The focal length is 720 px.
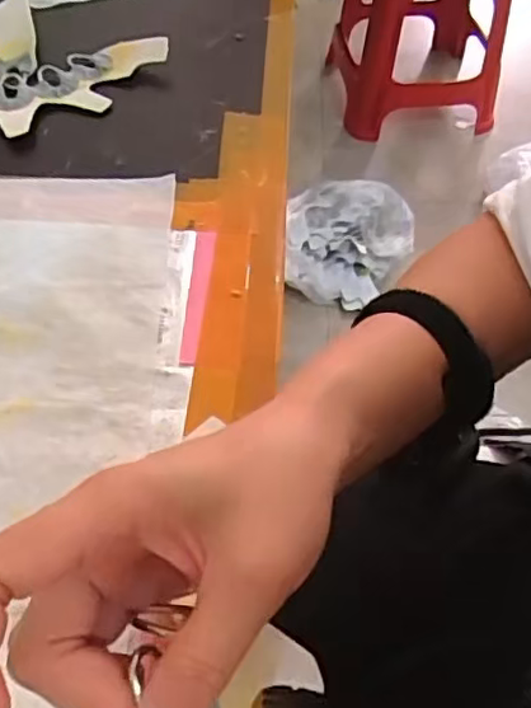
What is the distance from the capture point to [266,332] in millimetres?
393

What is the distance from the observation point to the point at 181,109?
48.9cm

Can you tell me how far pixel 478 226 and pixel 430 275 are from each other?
5.4 centimetres

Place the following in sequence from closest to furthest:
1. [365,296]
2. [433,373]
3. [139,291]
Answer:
[433,373] < [139,291] < [365,296]

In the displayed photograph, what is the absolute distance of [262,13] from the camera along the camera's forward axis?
0.558 metres

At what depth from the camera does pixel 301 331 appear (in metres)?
1.335

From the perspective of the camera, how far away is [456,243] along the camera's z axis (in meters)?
0.365

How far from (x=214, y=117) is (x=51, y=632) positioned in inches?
14.19

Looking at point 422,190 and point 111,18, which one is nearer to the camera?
point 111,18

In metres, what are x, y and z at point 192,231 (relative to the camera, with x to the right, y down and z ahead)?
(-0.044, -0.074, 0.429)

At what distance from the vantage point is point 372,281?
136.1 centimetres

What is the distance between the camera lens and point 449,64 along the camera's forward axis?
193.8cm

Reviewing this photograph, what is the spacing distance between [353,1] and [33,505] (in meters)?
1.647

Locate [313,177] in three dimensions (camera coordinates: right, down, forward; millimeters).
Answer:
(107, -397, 1585)

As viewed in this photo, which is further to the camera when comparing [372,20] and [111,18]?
[372,20]

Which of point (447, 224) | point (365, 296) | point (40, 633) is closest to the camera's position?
point (40, 633)

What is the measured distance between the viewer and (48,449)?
0.351 metres

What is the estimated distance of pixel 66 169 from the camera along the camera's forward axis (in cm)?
46.0

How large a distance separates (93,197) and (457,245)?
22.3 cm

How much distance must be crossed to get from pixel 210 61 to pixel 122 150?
0.378ft

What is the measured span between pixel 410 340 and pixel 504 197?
112mm

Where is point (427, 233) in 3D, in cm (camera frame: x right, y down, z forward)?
(33.3, -25.0, 146.6)

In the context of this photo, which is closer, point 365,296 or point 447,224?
point 365,296
